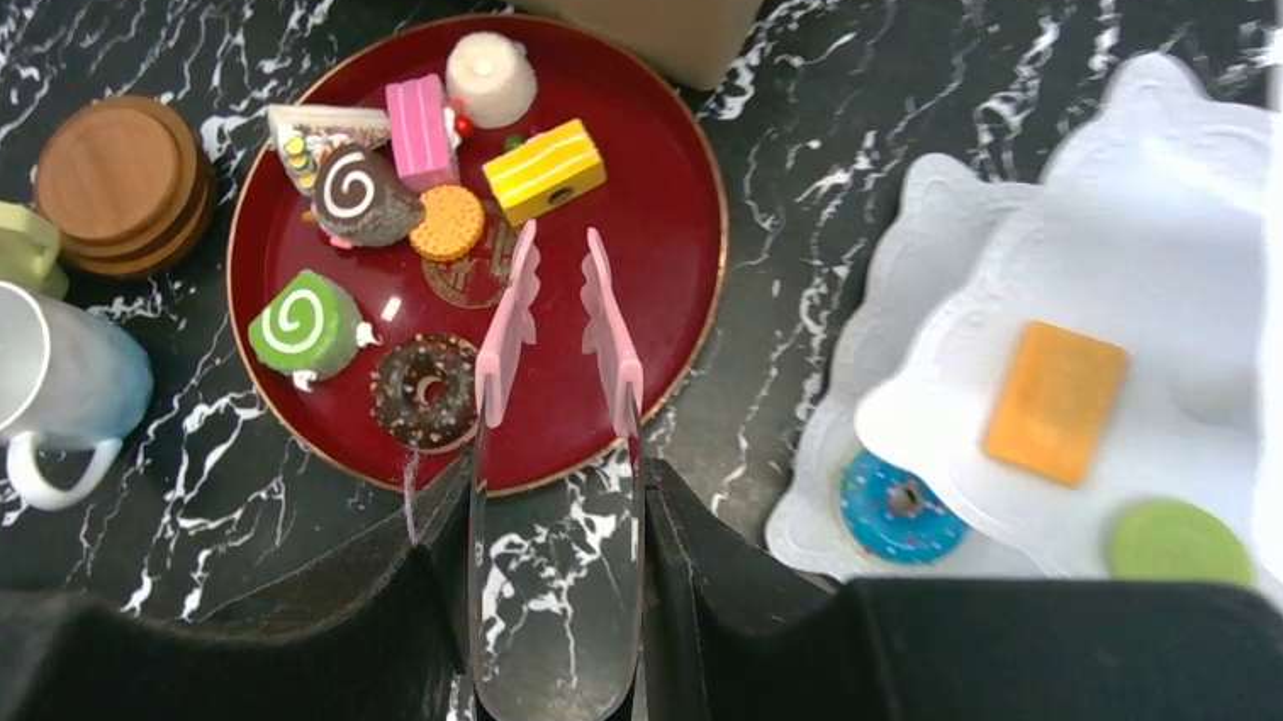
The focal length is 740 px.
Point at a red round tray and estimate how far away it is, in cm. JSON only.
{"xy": [657, 204], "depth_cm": 44.8}
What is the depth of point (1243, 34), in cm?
42.9
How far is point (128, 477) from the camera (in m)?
0.456
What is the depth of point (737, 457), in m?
0.417
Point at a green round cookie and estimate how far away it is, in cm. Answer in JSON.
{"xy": [1168, 542], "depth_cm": 25.8}
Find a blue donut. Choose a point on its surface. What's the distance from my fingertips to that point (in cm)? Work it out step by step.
Where the fingertips would meet: pixel (558, 476), depth ≈ 14.9 cm
Blue donut: pixel (903, 525), depth ≈ 37.1 cm
Forward = object depth - fingertip depth = 37.1 - 14.9 = 22.2 cm
Right of the fingertips ≈ 16.3 cm
Down from the fingertips ≈ 5.1 cm
Total distance = √(forward² + right² + down²) = √(22.2² + 16.3² + 5.1²) = 28.0 cm
